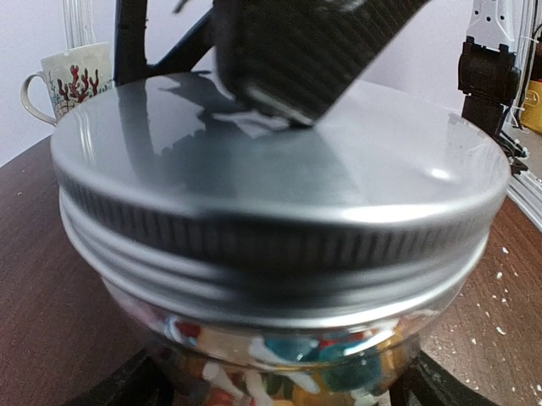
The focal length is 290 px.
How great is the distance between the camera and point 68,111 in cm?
26.1

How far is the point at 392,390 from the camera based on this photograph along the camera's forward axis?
8.6 centimetres

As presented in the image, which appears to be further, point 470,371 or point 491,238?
point 491,238

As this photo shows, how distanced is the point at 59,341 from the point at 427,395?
16.4cm

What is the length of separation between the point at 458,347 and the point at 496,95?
341mm

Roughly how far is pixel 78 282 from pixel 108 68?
0.27m

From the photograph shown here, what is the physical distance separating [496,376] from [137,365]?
5.97 inches

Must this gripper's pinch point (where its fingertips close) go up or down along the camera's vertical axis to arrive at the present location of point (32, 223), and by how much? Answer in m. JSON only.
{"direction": "up", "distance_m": 0.042}

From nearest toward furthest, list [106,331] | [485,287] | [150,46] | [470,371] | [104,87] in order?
[470,371]
[106,331]
[485,287]
[104,87]
[150,46]

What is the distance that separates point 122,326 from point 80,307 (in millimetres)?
33

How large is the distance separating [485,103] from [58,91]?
543mm

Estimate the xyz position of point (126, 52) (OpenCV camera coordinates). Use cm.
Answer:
(-5.0, -5.2, 7.4)

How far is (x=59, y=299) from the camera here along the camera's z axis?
12.9 cm

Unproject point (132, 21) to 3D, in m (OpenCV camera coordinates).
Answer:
(-0.048, -0.063, 0.072)

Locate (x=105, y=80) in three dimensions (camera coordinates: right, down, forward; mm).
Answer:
(-211, -160, 279)

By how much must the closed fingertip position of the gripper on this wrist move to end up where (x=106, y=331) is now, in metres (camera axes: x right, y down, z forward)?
(-0.088, 0.008, 0.025)

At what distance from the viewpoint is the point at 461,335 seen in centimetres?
11.5

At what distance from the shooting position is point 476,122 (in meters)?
0.32

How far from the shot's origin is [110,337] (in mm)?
115

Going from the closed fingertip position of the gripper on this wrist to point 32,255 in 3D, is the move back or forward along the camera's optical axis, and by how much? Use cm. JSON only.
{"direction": "forward", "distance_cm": 6.5}

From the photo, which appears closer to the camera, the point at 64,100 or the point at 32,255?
the point at 32,255

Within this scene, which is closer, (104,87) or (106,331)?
(106,331)

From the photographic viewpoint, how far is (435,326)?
12.1 cm

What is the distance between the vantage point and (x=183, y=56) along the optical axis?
0.09 m

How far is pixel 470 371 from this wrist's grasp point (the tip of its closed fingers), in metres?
0.09

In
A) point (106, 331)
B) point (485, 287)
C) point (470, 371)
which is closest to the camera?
point (470, 371)

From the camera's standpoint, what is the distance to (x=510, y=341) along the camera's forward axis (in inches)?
4.17
